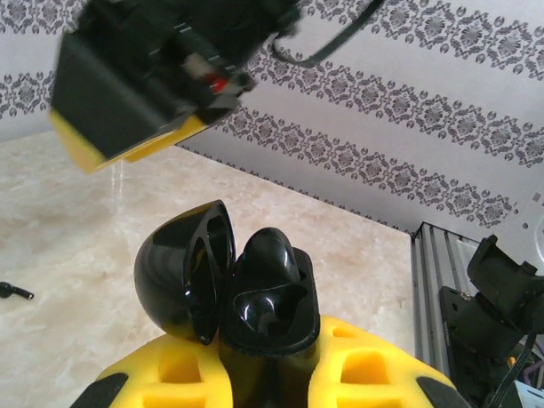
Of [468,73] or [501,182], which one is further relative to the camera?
[501,182]

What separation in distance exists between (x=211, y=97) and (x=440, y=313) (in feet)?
1.488

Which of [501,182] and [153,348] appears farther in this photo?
[501,182]

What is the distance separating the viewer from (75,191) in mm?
513

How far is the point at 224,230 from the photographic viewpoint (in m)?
0.094

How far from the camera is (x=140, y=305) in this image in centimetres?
36.7

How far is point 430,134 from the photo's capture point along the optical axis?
646 millimetres

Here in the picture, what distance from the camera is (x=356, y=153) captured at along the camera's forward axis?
70.4 centimetres

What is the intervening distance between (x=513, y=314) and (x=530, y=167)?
0.376 m

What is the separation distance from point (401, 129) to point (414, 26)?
17.3 centimetres

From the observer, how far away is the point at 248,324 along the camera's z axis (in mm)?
70

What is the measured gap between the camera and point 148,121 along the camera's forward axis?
157 millimetres

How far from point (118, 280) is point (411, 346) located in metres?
0.350

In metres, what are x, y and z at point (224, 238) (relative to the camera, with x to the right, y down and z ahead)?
(-0.013, 0.009, 0.093)

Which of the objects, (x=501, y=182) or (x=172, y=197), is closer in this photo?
(x=172, y=197)

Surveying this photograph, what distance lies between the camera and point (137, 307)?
364 millimetres

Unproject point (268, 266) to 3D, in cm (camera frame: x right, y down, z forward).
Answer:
(-0.1, 1.5, 8.5)
